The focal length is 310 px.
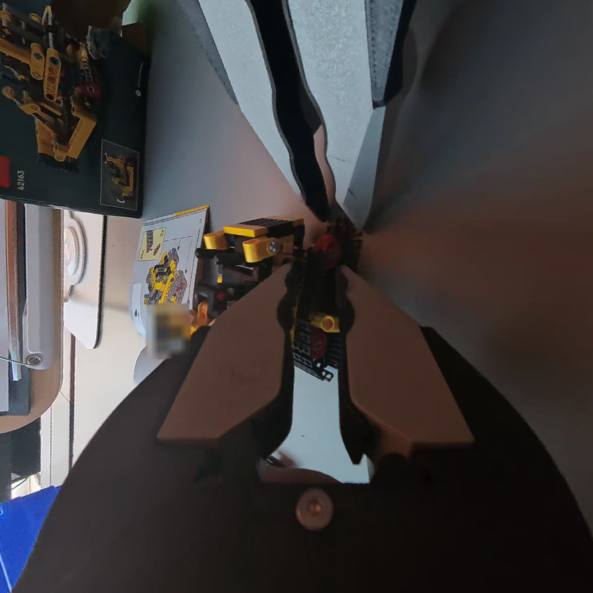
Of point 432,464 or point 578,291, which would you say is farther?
point 578,291

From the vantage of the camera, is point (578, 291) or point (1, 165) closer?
point (578, 291)

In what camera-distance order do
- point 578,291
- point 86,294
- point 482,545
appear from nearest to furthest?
1. point 482,545
2. point 578,291
3. point 86,294

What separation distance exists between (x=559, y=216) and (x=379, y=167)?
0.067m

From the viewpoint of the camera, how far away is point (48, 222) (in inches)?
11.41

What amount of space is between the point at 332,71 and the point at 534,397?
13.4 cm

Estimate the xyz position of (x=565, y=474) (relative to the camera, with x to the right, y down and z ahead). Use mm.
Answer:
(99, 65, 104)

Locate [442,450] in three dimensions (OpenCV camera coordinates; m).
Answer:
(0.030, 0.031, 0.060)

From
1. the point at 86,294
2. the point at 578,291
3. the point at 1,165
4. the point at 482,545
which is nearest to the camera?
the point at 482,545

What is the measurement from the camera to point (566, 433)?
0.338ft

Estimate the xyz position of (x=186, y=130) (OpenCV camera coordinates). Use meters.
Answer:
(-0.085, -0.133, 0.252)

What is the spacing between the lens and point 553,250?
104 mm

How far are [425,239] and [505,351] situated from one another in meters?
0.057

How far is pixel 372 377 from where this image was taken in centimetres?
7.6

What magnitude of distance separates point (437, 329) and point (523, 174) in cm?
6.9

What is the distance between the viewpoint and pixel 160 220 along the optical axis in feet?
0.927

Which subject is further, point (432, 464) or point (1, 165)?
point (1, 165)

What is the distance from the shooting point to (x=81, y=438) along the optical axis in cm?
45.7

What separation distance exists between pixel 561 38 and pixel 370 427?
145 mm

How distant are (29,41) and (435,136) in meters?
0.272

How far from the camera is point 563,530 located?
0.048 m

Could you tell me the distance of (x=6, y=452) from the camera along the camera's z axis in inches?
61.84

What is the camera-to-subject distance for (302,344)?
14.4cm
